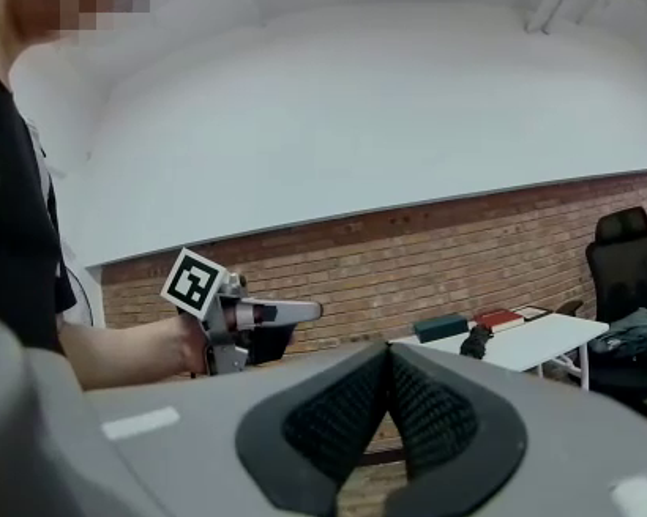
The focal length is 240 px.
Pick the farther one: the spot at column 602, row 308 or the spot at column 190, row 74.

The spot at column 190, row 74 is further away.

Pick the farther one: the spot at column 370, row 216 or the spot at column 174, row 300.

The spot at column 370, row 216 is further away.

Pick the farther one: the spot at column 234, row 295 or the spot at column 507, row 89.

The spot at column 507, row 89 is further away.

